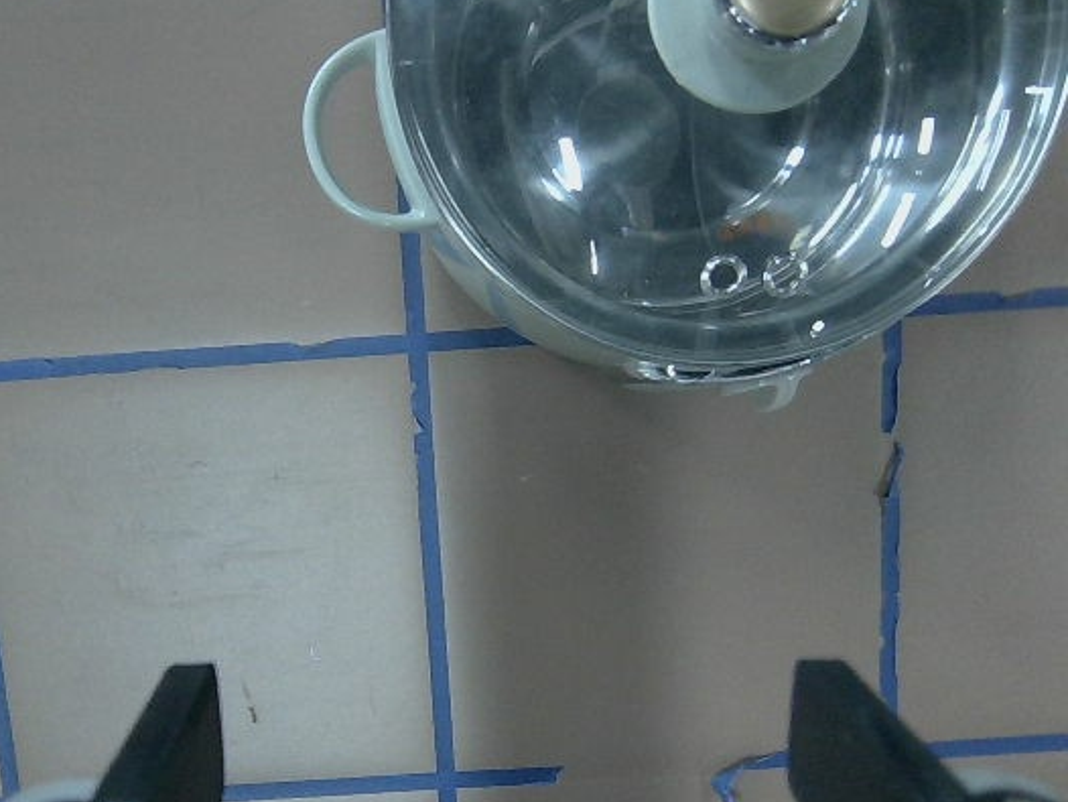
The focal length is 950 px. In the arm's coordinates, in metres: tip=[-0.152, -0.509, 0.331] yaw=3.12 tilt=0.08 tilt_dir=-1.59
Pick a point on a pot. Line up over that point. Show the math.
Pot: pixel (683, 157)
Where the gripper would land: (473, 454)
Error right in the image ≈ 0.093 m
Error up in the image ≈ 0.137 m
Image right, in the arm's axes = (cos(yaw), sin(yaw)) = (cos(3.12), sin(3.12)) = (-1.000, 0.022)
Image up, in the arm's axes = (-sin(yaw), cos(yaw)) = (-0.022, -1.000)
Move = error right · image right + error up · image up = 0.093 · (-1.000, 0.022) + 0.137 · (-0.022, -1.000) = (-0.096, -0.135) m
Goal = tip + move = (-0.152, -0.509) + (-0.096, -0.135) = (-0.248, -0.644) m
Distance to move = √((-0.096)² + (-0.135)²) = 0.166 m
Lined up already (within 0.02 m)? 0.166 ≥ 0.02, so no
